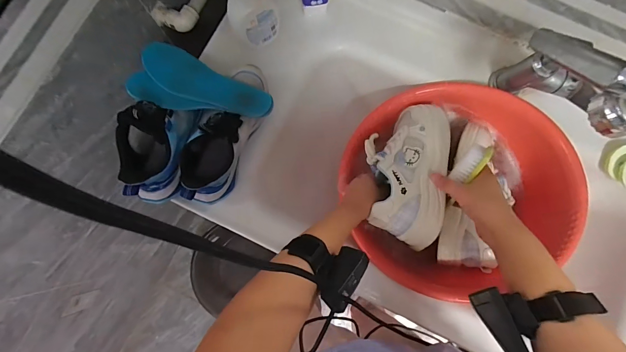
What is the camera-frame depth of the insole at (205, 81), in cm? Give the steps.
Opposite edges: (142, 53), (267, 115)
Real size across the view ≈ 20.8 cm
Apparent size = √((267 − 142)² + (115 − 53)²) = 140 px
Focal length ≈ 320 px
Depth = focal length × real size ÷ apparent size = 320 × 20.8 ÷ 140 = 47.5 cm
